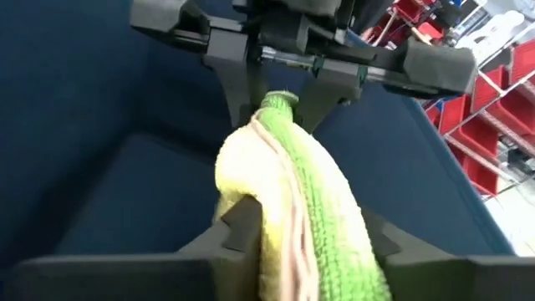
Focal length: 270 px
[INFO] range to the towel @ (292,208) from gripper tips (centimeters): 3
